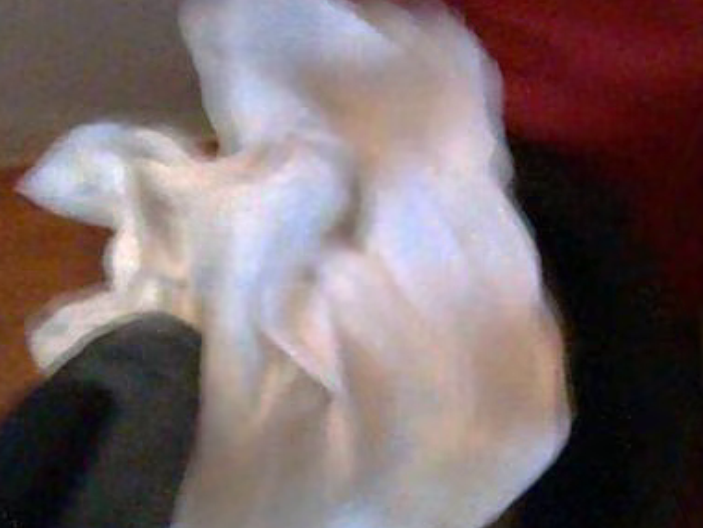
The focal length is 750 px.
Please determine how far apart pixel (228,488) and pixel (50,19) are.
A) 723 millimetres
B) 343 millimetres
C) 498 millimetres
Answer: C)
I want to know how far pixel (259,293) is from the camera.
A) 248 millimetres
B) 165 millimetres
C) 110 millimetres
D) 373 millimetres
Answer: C)
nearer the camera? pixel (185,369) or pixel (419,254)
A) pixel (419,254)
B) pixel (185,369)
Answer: B)
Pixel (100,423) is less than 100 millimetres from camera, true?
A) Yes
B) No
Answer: A)
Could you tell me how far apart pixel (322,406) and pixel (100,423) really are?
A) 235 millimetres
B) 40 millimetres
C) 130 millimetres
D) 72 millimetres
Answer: B)
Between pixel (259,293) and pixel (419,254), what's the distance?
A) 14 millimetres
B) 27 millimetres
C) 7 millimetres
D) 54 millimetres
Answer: B)
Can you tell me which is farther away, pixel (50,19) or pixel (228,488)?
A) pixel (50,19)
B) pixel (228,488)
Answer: A)
